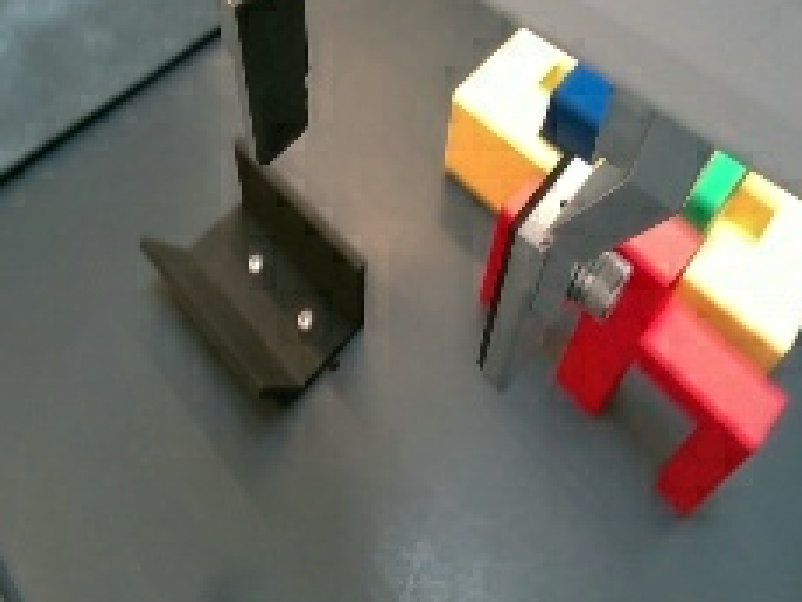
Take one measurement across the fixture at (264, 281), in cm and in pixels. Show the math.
Real size ≈ 11.9 cm
Endpoints: (215, 228), (334, 357)
Size in pixels = √((334 - 215)² + (357 - 228)²) = 176 px
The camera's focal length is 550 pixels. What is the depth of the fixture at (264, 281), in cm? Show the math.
Depth = focal length × real size / size in pixels = 550 × 11.9 / 176 = 37.2 cm
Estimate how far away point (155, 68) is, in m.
0.472
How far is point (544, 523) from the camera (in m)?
0.306
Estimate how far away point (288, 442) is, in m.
0.329
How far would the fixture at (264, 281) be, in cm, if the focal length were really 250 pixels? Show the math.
Depth = focal length × real size / size in pixels = 250 × 11.9 / 176 = 16.9 cm
